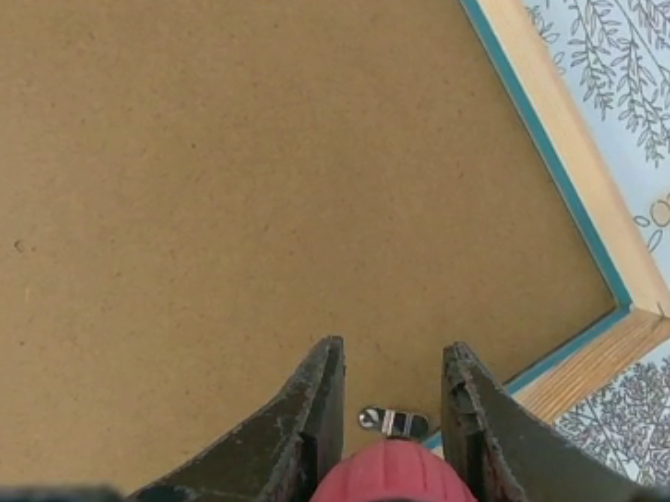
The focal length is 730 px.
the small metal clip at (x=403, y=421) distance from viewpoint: 223 millimeters
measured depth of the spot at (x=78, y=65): 213 millimeters
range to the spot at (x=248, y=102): 222 millimeters
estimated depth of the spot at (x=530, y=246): 236 millimeters
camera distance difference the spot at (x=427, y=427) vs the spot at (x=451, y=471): 134 millimeters
